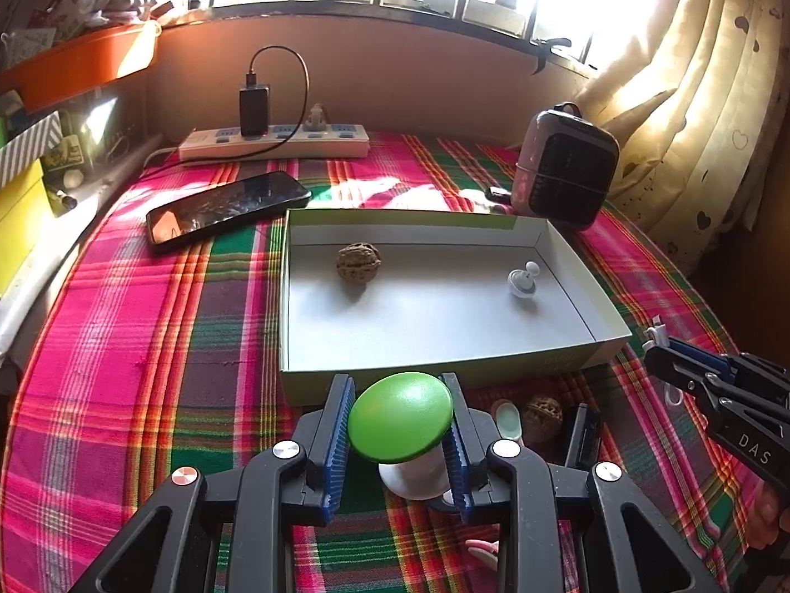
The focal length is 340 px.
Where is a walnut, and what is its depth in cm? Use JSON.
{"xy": [358, 263], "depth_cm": 23.5}
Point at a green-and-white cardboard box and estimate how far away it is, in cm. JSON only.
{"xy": [438, 308], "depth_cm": 24.5}
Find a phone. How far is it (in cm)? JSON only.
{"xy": [185, 220], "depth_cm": 26.2}
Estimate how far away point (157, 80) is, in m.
0.386
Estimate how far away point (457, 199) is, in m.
0.373
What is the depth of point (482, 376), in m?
0.190
